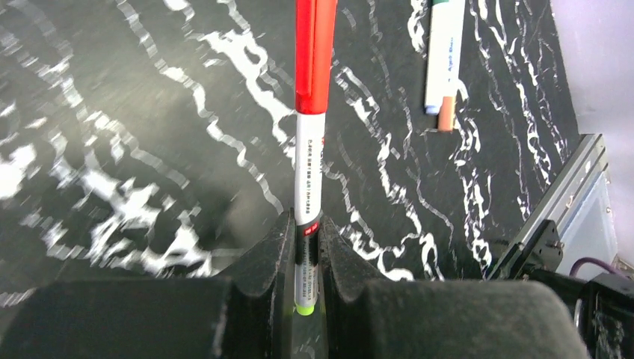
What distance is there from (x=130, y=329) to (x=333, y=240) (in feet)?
0.267

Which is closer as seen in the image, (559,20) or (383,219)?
(383,219)

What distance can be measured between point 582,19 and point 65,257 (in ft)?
1.897

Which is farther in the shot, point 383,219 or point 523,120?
point 523,120

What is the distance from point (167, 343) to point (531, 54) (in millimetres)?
466

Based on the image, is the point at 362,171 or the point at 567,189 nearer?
the point at 362,171

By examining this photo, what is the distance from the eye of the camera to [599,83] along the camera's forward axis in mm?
436

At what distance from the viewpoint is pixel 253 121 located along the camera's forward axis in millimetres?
196

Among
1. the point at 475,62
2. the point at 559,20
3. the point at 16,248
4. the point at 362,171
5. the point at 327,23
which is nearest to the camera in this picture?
the point at 327,23

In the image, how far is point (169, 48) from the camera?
0.555ft

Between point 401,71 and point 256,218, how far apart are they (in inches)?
6.53

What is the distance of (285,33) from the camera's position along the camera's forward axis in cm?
20.5

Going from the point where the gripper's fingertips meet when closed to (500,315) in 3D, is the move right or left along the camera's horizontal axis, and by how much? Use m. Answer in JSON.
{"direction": "right", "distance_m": 0.021}

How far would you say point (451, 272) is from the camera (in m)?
0.312

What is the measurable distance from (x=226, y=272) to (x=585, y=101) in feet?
1.853

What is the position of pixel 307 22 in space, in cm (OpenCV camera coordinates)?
(-0.1, -4.6, 9.2)

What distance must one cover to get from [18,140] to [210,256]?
104 millimetres

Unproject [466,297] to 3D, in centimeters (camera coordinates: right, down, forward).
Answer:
(1.6, 1.2, 3.3)

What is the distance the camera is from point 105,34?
0.154m

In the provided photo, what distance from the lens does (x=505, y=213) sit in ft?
1.178

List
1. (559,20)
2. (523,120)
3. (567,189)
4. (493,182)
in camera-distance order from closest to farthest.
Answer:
1. (493,182)
2. (523,120)
3. (559,20)
4. (567,189)

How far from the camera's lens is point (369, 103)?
0.245 metres

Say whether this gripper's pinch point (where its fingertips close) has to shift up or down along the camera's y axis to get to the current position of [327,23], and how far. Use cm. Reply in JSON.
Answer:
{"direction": "up", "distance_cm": 6.5}

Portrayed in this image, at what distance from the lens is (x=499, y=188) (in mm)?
350

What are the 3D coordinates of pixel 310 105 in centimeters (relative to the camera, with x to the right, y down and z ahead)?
(0.0, -2.5, 10.4)

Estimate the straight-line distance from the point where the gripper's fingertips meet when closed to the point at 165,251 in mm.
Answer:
83

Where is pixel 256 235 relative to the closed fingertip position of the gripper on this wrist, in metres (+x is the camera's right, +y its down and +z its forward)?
(-0.032, 0.014, 0.052)
